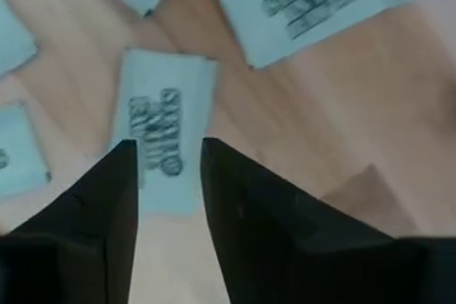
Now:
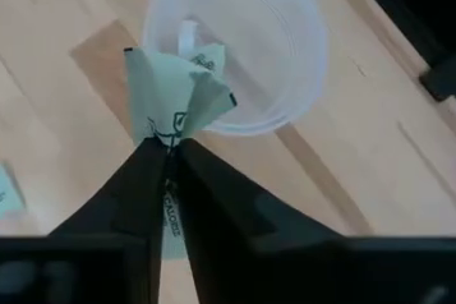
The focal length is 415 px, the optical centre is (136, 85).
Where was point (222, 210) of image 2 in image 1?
on the gripper
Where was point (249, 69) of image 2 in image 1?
out of view
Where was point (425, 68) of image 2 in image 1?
out of view
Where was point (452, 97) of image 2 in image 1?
out of view
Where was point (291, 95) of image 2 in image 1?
out of view
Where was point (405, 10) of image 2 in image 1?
out of view
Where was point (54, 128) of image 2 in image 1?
out of view
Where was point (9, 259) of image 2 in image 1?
on the gripper
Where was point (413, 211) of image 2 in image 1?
out of view
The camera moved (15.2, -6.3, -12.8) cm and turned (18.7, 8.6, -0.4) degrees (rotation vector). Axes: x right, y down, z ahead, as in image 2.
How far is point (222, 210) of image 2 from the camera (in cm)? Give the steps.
Same point in image 1: it moves with the camera, so can't triangulate
Depth by eye ≈ 6.8 cm
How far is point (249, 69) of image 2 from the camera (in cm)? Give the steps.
Same point in image 1: out of view, so can't triangulate
Depth by eye ≈ 32.1 cm
